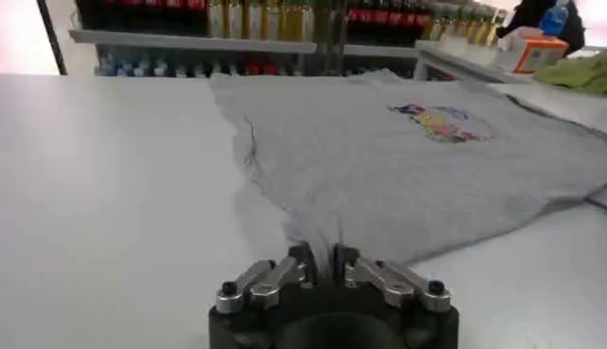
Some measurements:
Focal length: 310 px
Is the surface at <17, 275> less than 3.6 in out from the lens? Yes or no?
no
Is the surface at <514, 40> less than 53 in out from the lens? Yes or no?
yes
Is the surface at <67, 114> less than 9 in out from the lens? Yes or no?
no
Is the surface at <242, 46> less than 60 in out from the lens? Yes or no?
yes
